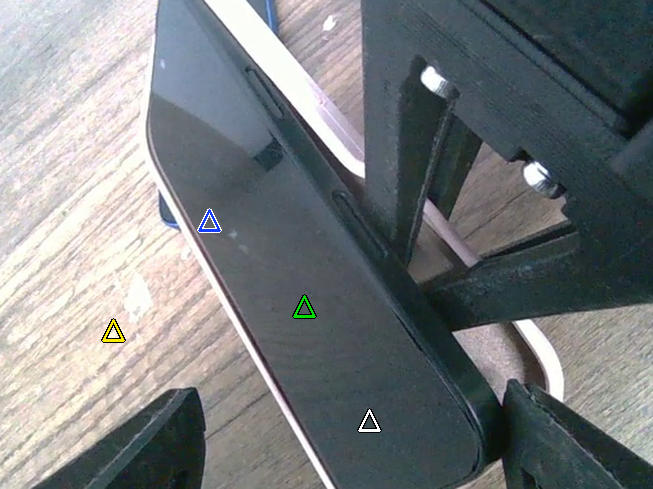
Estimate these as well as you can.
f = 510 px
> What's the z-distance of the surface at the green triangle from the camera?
122 mm
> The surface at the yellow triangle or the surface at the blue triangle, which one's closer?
the surface at the blue triangle
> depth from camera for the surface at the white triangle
113 mm
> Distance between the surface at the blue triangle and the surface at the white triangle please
75 mm
